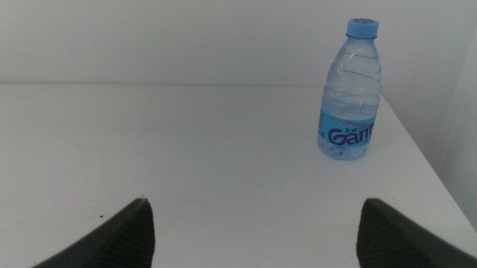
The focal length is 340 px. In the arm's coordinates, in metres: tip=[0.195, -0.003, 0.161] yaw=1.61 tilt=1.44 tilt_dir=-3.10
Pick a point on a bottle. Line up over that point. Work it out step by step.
Bottle: at (350, 100)
Going straight down, the gripper lands: below the image
Gap right in the image ≈ 0.122 m
Gap up in the image ≈ 0.275 m
Image right, in the arm's axes = (cos(yaw), sin(yaw)) = (cos(1.61), sin(1.61)) = (-0.039, 0.999)
Image up, in the arm's axes = (-sin(yaw), cos(yaw)) = (-0.999, -0.039)
Move = gap right × image right + gap up × image up = 0.122 × (-0.039, 0.999) + 0.275 × (-0.999, -0.039) = (-0.279, 0.111) m
Target = tip + move = (0.195, -0.003) + (-0.279, 0.111) = (-0.084, 0.108) m
Distance to move = √((-0.279)² + 0.111²) = 0.300 m
Lined up to begin with (within 0.02 m)? 0.300 ≥ 0.02, so no
